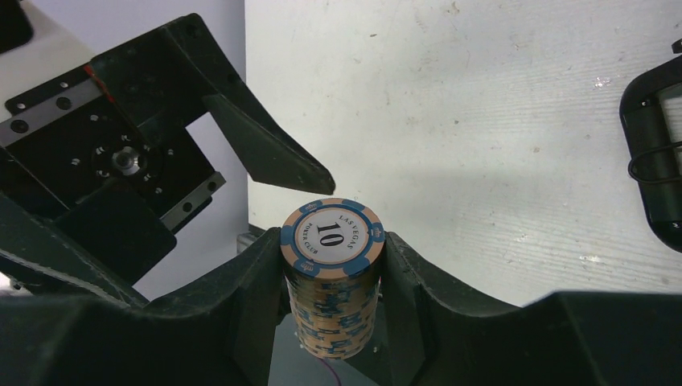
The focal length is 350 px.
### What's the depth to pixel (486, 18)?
about 36.8 cm

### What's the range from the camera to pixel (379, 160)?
about 50.2 cm

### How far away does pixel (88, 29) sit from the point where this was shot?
about 63.5 cm

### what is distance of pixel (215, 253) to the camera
about 84.8 cm

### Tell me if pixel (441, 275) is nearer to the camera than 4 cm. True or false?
false

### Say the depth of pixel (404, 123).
about 46.3 cm

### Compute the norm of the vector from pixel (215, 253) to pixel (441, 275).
about 83.2 cm

